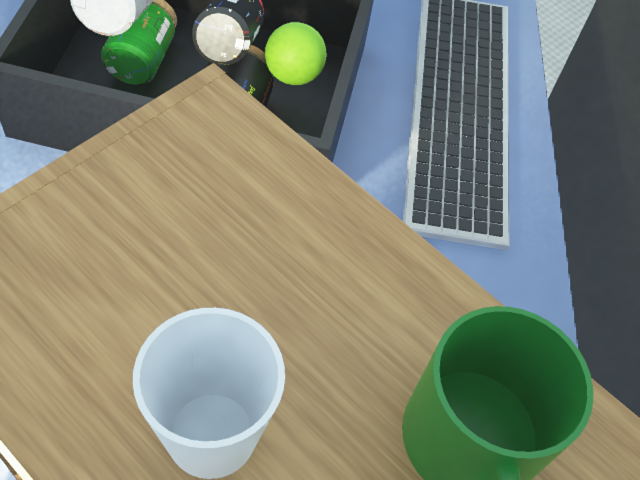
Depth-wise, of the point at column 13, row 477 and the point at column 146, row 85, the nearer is the point at column 13, row 477.
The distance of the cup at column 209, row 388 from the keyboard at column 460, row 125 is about 71.0 centimetres.
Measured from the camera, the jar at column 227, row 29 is 88.9 centimetres away.
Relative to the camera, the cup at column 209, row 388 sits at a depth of 43.5 centimetres.
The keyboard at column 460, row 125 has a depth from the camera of 105.8 centimetres.
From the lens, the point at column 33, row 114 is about 94.1 centimetres away.
